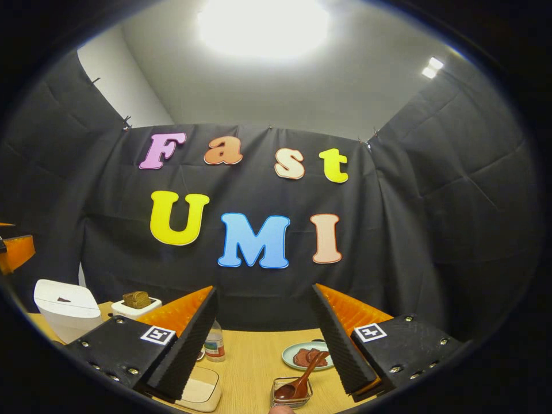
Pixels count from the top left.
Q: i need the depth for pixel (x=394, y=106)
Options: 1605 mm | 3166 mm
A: 1605 mm
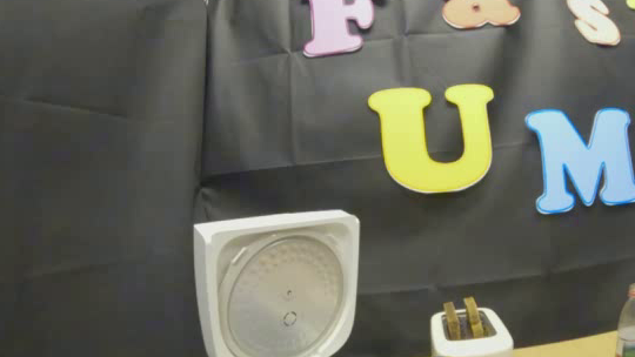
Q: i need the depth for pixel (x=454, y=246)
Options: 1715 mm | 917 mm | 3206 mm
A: 917 mm
